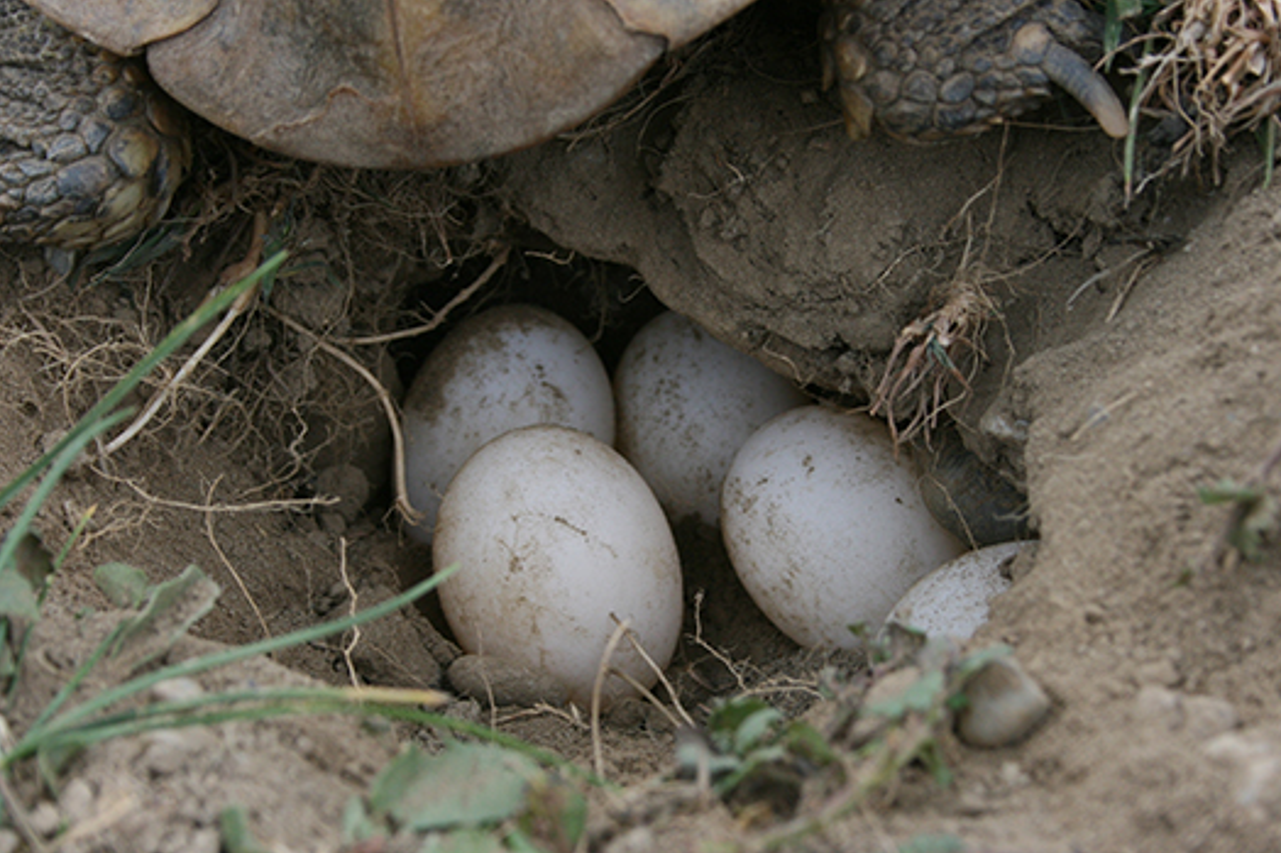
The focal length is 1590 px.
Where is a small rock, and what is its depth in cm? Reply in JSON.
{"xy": [504, 683], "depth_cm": 19.5}
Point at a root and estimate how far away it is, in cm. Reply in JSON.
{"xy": [935, 362], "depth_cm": 19.0}
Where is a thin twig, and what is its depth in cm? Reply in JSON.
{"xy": [209, 340], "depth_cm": 19.0}
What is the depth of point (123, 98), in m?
0.19
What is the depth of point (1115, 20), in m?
0.18
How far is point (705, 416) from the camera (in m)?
0.23
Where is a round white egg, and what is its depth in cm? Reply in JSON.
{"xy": [558, 560], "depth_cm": 19.5}
